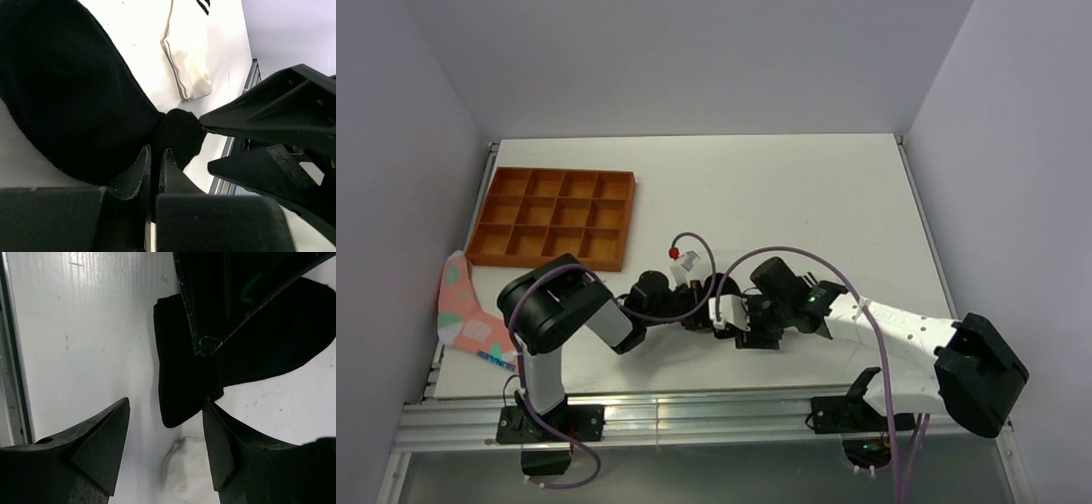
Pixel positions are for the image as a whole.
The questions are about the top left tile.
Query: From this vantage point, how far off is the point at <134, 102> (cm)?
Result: 14.7
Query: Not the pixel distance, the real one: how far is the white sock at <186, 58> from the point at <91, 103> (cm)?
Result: 13.7
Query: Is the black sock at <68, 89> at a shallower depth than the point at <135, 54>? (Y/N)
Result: Y.
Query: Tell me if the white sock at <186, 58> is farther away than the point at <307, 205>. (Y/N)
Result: Y.
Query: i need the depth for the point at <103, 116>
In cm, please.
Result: 12.1
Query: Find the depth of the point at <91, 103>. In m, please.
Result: 0.115
